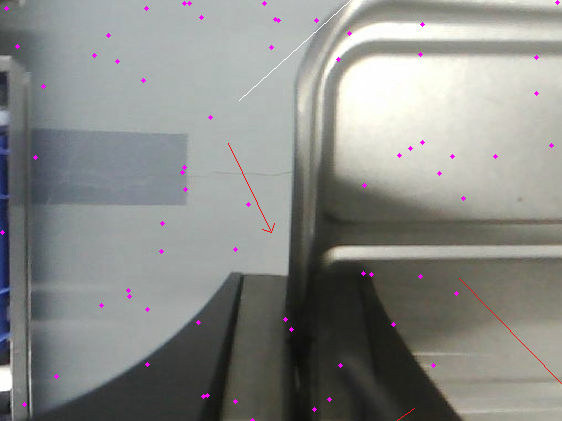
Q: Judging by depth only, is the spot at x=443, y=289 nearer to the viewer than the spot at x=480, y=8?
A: nope
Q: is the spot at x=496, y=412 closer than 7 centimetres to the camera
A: nope
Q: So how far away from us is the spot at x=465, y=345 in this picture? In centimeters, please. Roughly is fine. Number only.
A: 14
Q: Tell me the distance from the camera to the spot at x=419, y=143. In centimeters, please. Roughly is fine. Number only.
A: 12
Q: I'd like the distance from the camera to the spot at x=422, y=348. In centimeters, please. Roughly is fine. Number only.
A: 14
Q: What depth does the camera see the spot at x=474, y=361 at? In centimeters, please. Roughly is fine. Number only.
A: 14
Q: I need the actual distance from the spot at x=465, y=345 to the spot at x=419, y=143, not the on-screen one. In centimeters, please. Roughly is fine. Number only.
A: 5
